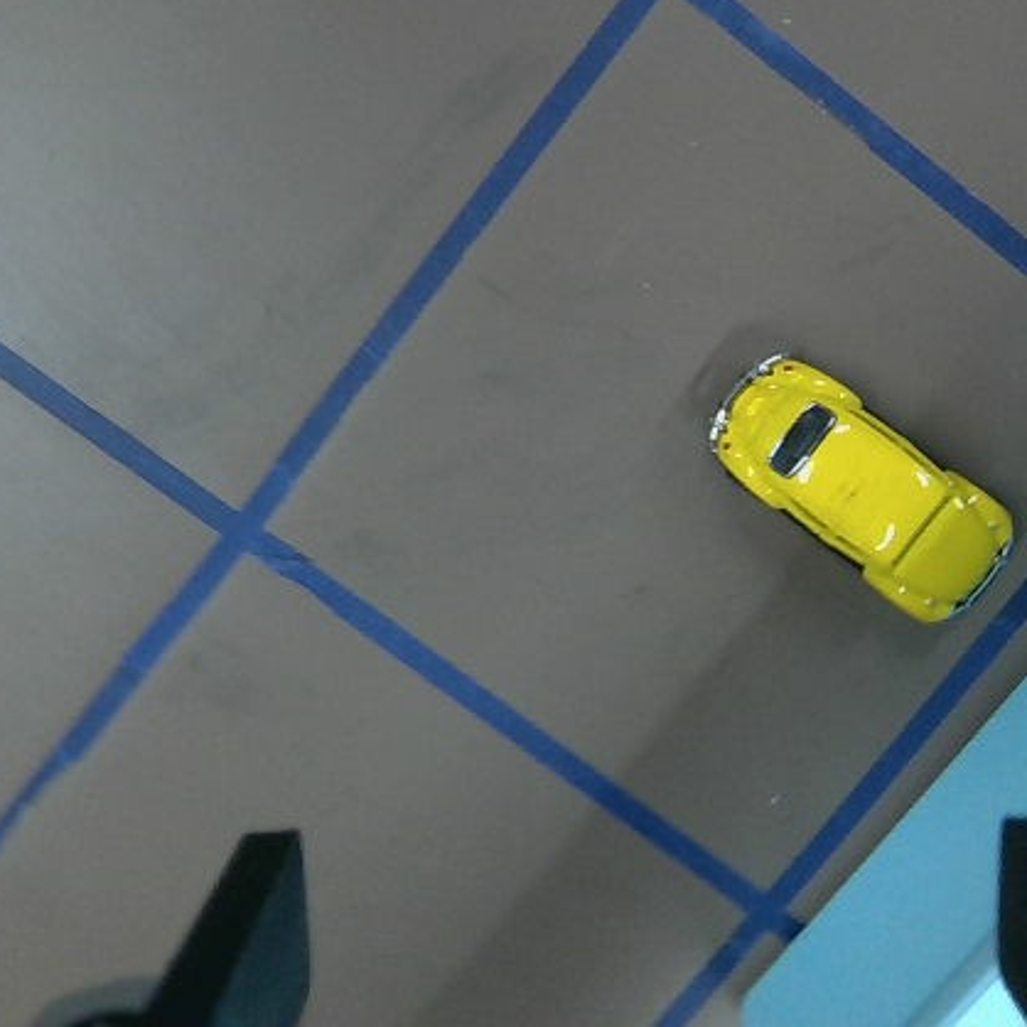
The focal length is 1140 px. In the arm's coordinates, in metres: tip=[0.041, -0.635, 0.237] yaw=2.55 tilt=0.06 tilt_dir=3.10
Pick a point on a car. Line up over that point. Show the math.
Car: at (792, 436)
Spot straight below the gripper: (563, 545)
Offset right in the picture ≈ 0.074 m
Offset up in the picture ≈ 0.039 m
Picture right, in the arm's axes = (cos(yaw), sin(yaw)) = (cos(2.55), sin(2.55)) = (-0.830, 0.558)
Picture up, in the arm's axes = (-sin(yaw), cos(yaw)) = (-0.558, -0.830)
Move = offset right × picture right + offset up × picture up = 0.074 × (-0.830, 0.558) + 0.039 × (-0.558, -0.830) = (-0.083, 0.009) m
Goal = tip + move = (0.041, -0.635) + (-0.083, 0.009) = (-0.042, -0.626) m
Distance to move = √((-0.083)² + 0.009²) = 0.083 m
Lined up to begin with (within 0.02 m)? 0.083 ≥ 0.02, so no
